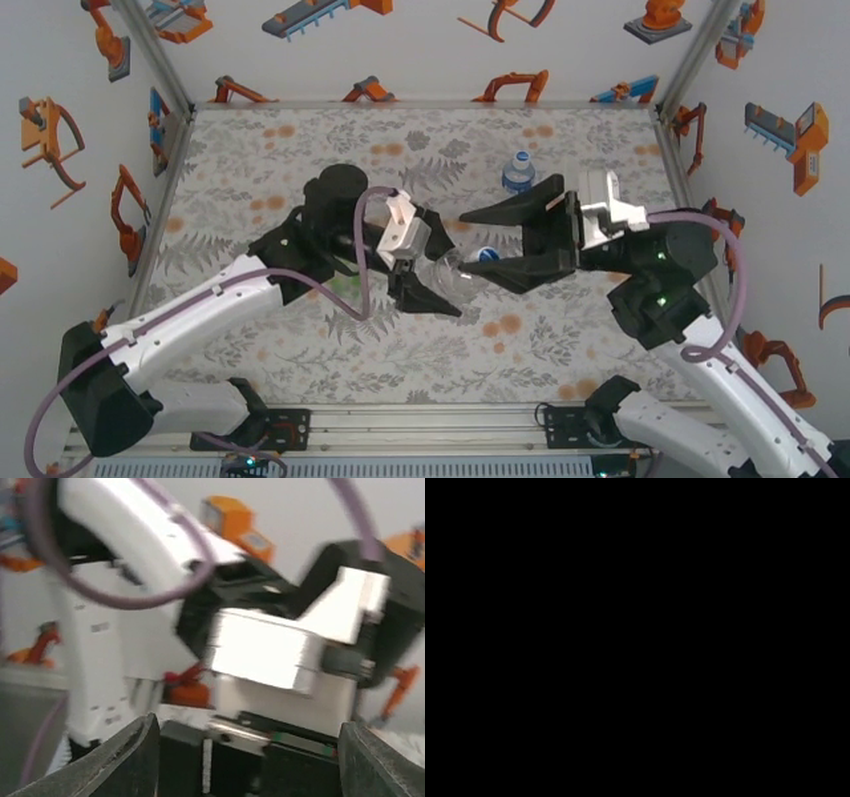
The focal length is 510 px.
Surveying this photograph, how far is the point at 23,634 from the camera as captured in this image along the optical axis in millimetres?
909

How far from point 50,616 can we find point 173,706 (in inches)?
10.15

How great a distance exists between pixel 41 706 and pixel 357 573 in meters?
0.737

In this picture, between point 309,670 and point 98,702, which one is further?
point 98,702

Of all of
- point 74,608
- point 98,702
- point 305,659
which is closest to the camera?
point 305,659

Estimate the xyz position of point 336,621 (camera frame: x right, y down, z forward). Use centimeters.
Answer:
(4.6, -0.6, 18.6)

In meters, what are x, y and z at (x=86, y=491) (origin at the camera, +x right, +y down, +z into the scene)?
(-0.100, -0.117, 0.423)

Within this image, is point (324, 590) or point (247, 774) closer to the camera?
point (247, 774)

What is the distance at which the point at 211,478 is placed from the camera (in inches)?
29.68

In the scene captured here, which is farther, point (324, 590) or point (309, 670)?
point (324, 590)

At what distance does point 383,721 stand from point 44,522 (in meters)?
0.735

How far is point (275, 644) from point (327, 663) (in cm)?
2.1

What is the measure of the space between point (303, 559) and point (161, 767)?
0.633m

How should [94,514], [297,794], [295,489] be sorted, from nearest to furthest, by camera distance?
1. [297,794]
2. [94,514]
3. [295,489]

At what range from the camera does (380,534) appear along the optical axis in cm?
78.2

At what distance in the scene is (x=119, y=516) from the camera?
1.315ft

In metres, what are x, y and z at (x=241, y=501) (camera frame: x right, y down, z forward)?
(0.045, -0.202, 0.768)

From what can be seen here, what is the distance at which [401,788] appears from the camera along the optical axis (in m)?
0.088

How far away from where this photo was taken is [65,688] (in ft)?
2.902

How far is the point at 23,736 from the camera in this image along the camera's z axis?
2.529 feet

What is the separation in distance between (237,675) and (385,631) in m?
0.101

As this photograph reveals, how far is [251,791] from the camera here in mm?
243

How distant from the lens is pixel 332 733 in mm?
217
